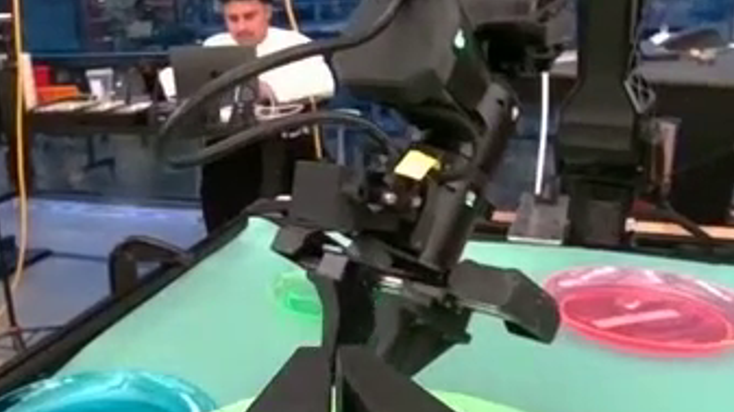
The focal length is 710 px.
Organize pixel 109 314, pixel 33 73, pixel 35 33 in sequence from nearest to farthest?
pixel 109 314, pixel 33 73, pixel 35 33

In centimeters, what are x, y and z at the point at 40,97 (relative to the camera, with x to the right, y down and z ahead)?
(-121.7, -40.8, 249.7)

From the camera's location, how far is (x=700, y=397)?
0.475m

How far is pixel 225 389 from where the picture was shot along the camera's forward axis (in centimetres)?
46.5

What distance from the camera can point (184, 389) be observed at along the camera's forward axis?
0.433 m

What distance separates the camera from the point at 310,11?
3.617m

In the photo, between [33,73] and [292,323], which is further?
[33,73]

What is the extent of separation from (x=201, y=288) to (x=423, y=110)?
344mm

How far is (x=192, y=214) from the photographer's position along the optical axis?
3.663 meters

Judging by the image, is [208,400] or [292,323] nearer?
[208,400]

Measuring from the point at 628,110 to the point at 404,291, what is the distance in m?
0.369

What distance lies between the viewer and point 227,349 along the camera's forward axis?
522 mm

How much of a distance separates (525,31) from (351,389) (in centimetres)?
36.2

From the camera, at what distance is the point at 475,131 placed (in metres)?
0.391

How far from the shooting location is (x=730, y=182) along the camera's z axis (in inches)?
41.76

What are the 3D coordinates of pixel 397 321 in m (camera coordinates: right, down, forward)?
(0.015, 0.062, 0.383)

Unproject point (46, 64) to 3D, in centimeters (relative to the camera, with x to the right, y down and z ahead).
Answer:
(-127.6, -56.7, 268.3)

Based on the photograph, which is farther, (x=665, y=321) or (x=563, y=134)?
(x=563, y=134)

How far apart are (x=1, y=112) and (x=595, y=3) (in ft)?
7.257

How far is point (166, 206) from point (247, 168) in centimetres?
131.0

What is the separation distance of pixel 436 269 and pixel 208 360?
21.2 cm

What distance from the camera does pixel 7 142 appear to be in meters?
2.405

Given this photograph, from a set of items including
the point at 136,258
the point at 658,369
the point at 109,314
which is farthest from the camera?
the point at 136,258
